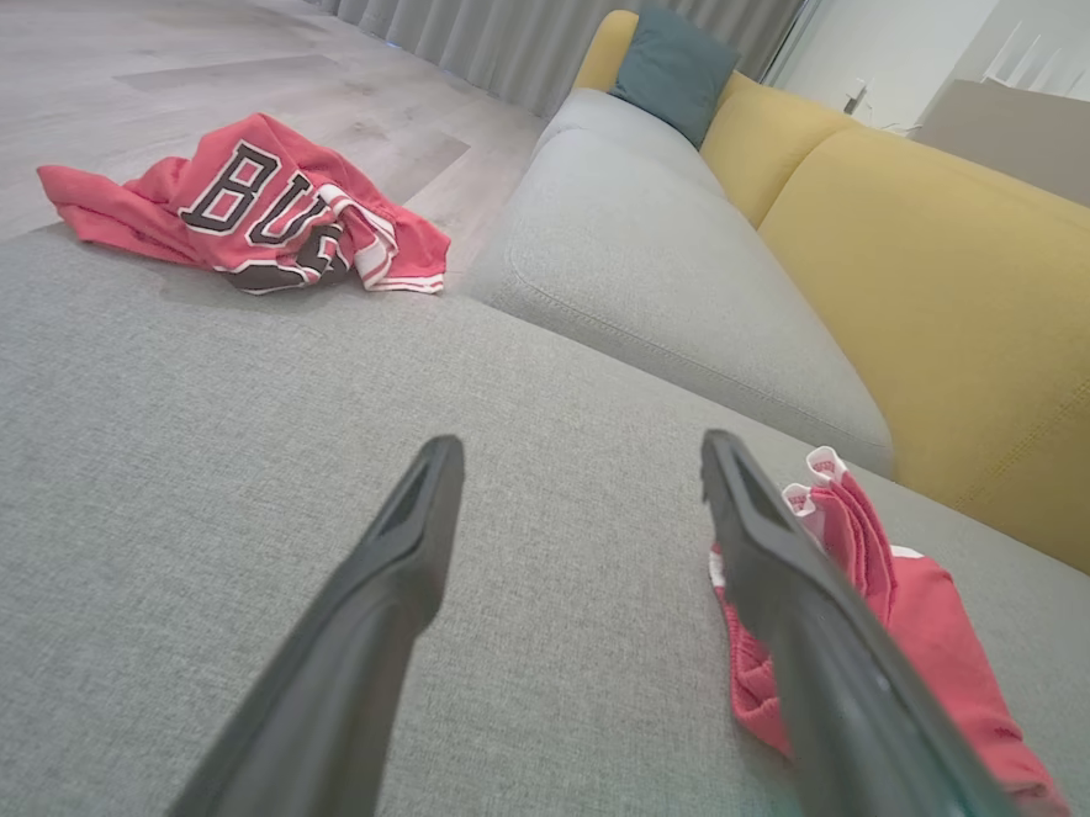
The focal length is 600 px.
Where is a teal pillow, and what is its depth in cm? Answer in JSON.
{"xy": [672, 72], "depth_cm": 249.1}
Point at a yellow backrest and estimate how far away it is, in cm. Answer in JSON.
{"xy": [1024, 350], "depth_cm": 67.8}
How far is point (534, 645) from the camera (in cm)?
23.1
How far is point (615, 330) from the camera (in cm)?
63.7
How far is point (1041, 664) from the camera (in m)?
0.37
